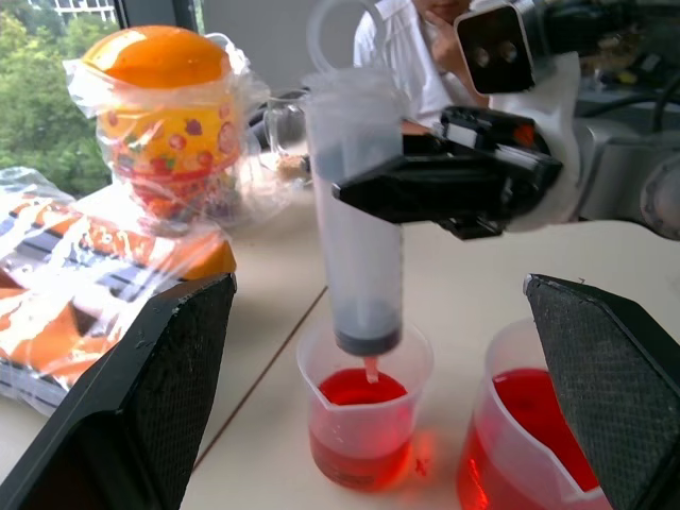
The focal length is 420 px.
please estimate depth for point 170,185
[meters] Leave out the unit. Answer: 0.441
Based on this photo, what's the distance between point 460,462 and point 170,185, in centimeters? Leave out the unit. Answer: 37.2
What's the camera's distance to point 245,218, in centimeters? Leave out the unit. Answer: 50.9
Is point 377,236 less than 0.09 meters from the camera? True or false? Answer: false
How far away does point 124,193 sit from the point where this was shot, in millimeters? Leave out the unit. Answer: 464
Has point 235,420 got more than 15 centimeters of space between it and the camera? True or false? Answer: true
